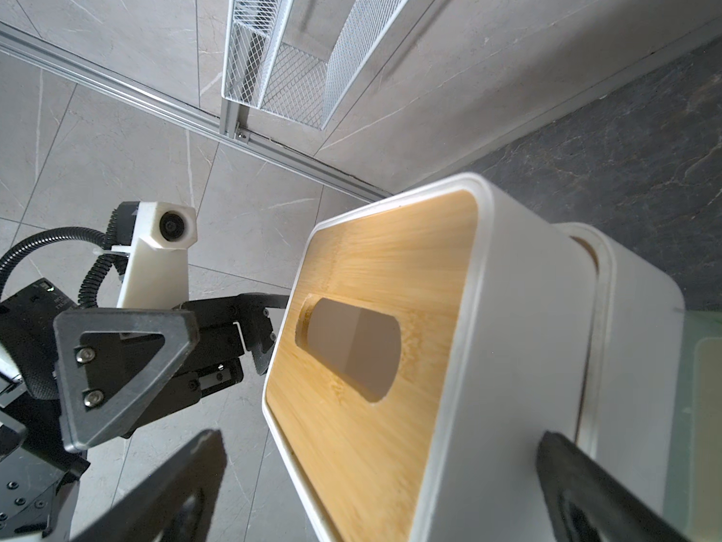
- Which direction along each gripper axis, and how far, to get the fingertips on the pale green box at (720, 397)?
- 18.1 cm right, then 5.2 cm down, then 6.6 cm forward.
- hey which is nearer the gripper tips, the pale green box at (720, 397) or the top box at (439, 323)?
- The top box.
